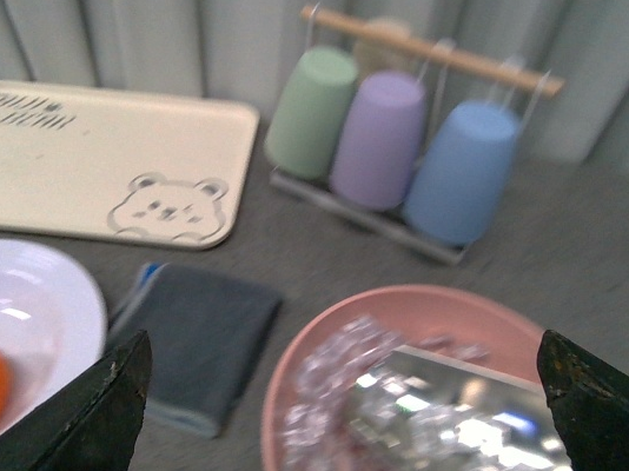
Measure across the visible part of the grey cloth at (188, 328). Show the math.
Actual span ≈ 12.6 cm
Edges: (154, 417), (211, 272)
Span in pixels = sqrt((211 - 154)^2 + (417 - 272)^2) = 156 px
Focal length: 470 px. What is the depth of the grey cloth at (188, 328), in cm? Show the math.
Distance = focal length * actual span / span in pixels = 470 * 12.6 / 156 = 38.0 cm
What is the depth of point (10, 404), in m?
0.33
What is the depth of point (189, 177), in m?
0.54
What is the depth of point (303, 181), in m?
0.53
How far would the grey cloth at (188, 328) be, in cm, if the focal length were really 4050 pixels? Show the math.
Distance = focal length * actual span / span in pixels = 4050 * 12.6 / 156 = 327.1 cm
